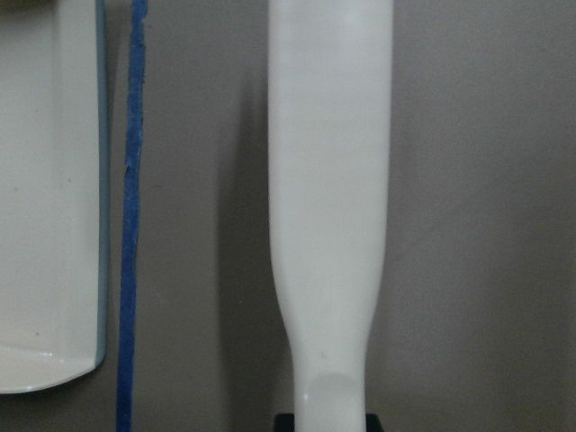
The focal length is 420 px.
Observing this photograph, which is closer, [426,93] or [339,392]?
[339,392]

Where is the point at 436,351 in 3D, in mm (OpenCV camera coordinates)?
(88, 81, 247)

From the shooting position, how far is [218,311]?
0.252 m

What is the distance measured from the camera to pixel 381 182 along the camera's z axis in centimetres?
12.8

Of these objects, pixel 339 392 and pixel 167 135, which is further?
pixel 167 135

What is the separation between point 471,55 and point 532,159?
0.070 m

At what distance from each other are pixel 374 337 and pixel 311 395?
5.13 inches

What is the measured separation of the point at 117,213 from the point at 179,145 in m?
0.056

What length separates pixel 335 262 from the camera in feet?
0.408

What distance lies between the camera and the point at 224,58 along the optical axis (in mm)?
243

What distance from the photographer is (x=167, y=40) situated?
0.244 meters

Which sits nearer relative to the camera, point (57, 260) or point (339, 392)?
point (339, 392)

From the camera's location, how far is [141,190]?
0.250 meters

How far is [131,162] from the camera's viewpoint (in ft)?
0.819

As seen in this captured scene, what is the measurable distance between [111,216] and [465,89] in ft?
0.727

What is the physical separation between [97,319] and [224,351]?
0.262 feet

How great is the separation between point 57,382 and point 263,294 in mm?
133

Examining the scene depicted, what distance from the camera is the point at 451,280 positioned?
0.803 ft

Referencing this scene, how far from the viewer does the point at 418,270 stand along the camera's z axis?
0.245 meters

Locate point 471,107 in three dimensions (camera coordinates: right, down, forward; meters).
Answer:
(0.105, -0.062, 0.239)

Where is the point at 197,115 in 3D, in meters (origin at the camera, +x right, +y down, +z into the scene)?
(-0.054, -0.059, 0.246)
